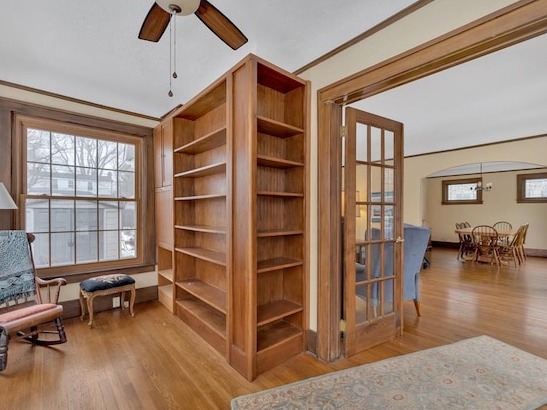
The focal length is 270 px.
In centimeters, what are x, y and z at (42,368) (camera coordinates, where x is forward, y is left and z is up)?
(216, 190, -134)

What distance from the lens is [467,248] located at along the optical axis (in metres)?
7.96

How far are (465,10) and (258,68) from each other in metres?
1.37

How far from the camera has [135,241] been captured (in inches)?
151

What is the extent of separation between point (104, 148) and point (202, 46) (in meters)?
2.20

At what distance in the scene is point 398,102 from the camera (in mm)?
3559

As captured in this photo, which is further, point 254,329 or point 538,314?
point 538,314

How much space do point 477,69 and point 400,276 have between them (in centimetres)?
224

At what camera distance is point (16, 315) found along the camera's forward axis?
7.41 feet

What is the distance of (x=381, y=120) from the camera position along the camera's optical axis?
2669mm

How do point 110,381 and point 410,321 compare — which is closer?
point 110,381

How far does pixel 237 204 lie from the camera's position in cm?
220

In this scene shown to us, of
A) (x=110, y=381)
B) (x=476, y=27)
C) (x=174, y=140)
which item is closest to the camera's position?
(x=476, y=27)

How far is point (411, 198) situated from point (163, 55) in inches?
255

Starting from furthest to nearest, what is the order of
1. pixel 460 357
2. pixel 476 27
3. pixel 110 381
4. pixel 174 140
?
pixel 174 140, pixel 460 357, pixel 110 381, pixel 476 27

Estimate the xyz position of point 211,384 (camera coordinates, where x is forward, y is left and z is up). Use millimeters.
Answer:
(2010, 471, -1354)

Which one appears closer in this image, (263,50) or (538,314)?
(263,50)

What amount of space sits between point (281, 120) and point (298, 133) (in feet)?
0.80

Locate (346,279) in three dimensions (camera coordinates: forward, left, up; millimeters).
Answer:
(2393, -647, -662)

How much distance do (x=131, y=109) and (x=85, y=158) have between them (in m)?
0.89

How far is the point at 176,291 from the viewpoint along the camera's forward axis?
3270 mm

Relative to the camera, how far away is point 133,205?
3.81m

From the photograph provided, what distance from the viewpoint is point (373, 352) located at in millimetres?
2502
